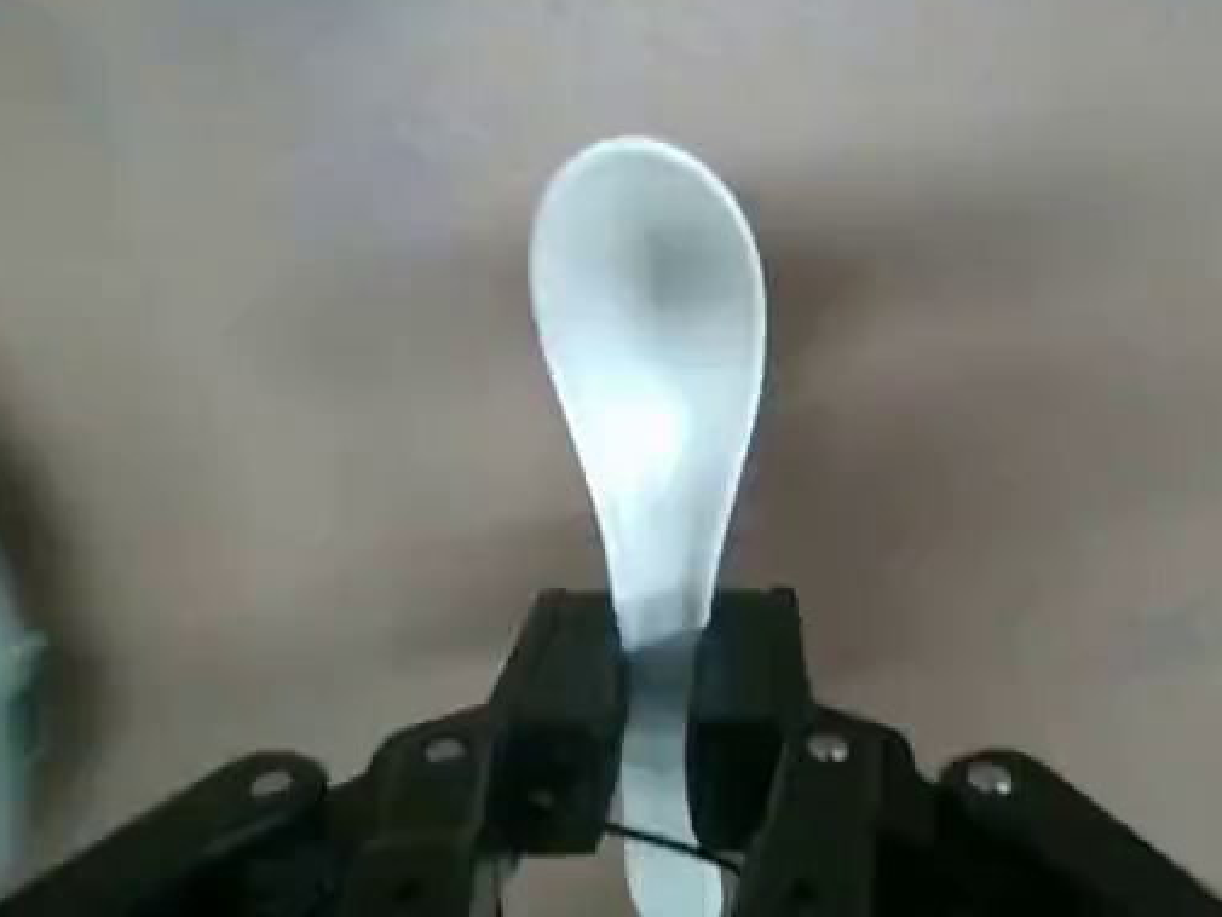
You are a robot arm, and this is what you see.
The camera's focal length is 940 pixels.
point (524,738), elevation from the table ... 11.7 cm
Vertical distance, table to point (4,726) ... 2.4 cm
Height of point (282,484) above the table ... 0.0 cm
